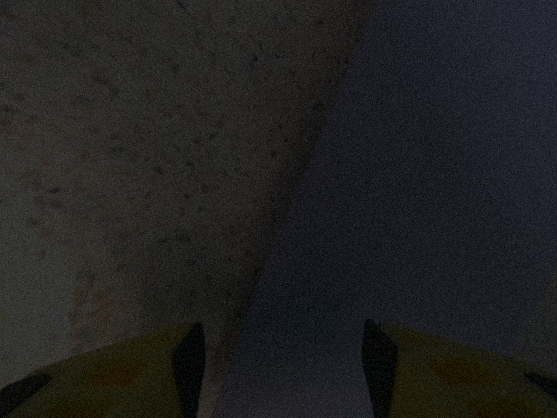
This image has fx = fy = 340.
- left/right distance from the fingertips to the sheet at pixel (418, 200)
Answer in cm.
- right: 4.9 centimetres
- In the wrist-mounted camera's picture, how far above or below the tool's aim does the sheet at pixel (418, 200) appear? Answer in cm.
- up: 2.1 centimetres
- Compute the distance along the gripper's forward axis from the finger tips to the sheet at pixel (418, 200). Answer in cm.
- 4.6 centimetres
